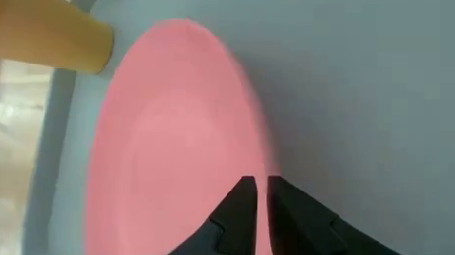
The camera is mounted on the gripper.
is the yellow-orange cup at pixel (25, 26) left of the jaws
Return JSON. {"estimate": true}
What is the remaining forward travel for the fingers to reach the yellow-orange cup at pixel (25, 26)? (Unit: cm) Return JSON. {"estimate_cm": 18.3}
